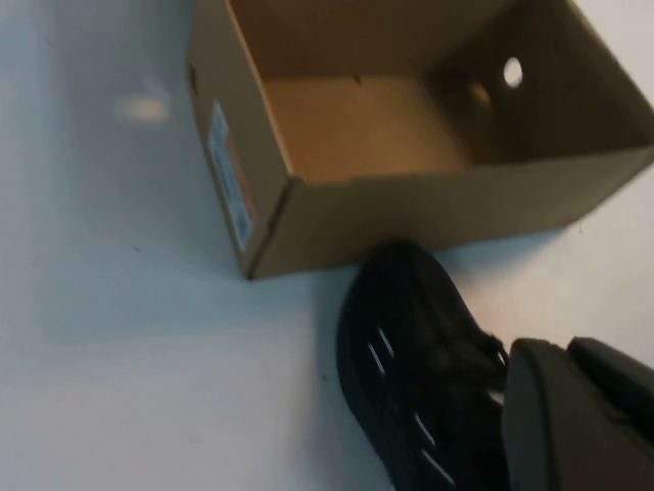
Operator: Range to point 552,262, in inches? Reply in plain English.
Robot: The depth of point 552,262 is 21.3 in.
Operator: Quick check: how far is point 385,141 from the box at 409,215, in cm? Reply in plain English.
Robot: The straight-line distance between point 385,141 and the box at 409,215 is 15.0 cm.
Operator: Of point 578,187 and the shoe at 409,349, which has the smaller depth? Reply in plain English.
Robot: The nearer to the camera, of point 578,187 and the shoe at 409,349, is the shoe at 409,349.
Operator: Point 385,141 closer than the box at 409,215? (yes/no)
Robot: no
